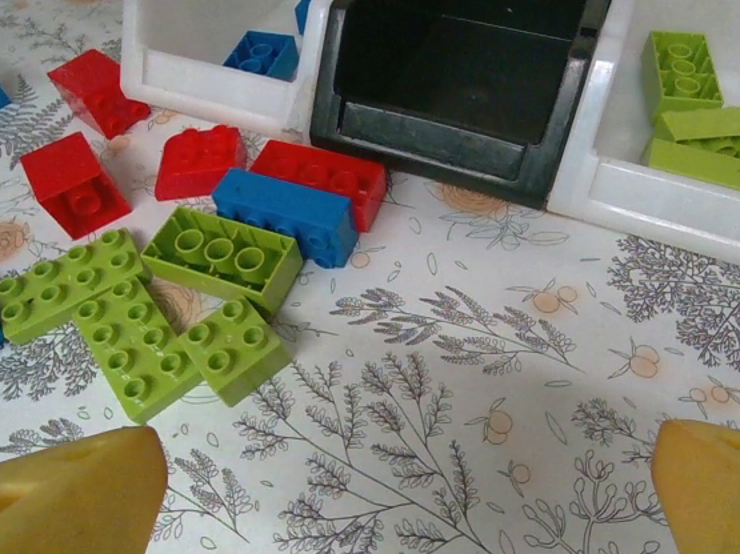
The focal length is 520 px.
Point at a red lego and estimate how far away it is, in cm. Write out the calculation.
Position in the image: (86, 80)
Edge pixels: (75, 59), (125, 129)
Size in pixels = sqrt((125 - 75)^2 + (129 - 59)^2) = 86 px
True size ≈ 4.8 cm
Depth = focal length * true size / size in pixels = 520 * 4.8 / 86 = 29.0 cm
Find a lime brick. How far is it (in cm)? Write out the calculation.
Position in the image: (236, 352)
Edge pixels: (209, 316), (260, 383)
Size in pixels = sqrt((260 - 209)^2 + (383 - 316)^2) = 84 px
True size ≈ 3.5 cm
Depth = focal length * true size / size in pixels = 520 * 3.5 / 84 = 21.7 cm
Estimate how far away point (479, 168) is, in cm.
24.0
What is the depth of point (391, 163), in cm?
25.8
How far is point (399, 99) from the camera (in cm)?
31.5
